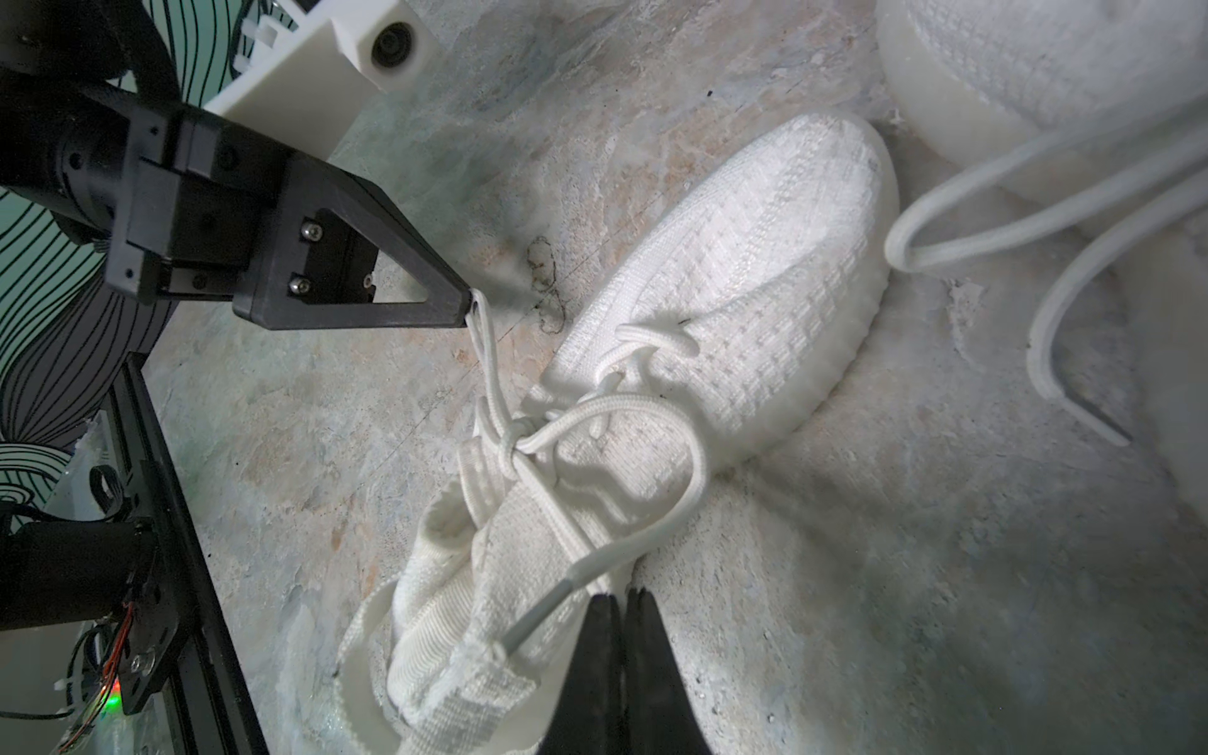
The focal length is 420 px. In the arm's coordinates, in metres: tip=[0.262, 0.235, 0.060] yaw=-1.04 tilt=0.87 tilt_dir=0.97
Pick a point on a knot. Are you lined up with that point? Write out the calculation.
Knot: at (516, 447)
Where the gripper would land if lowered vertically: (696, 579)
Error right in the picture ≈ -0.039 m
Error up in the picture ≈ 0.038 m
Picture right, in the arm's axes = (cos(yaw), sin(yaw)) = (cos(-1.04), sin(-1.04)) = (0.506, -0.862)
Picture up, in the arm's axes = (-sin(yaw), cos(yaw)) = (0.862, 0.506)
Move = error right * picture right + error up * picture up = -0.039 * (0.506, -0.862) + 0.038 * (0.862, 0.506) = (0.013, 0.053) m
New position = tip + move = (0.262, 0.235) + (0.013, 0.053) = (0.275, 0.288) m
Distance to move = sqrt(0.013^2 + 0.053^2) = 0.055 m
Lined up (within 0.02 m)? 0.055 >= 0.02, so no
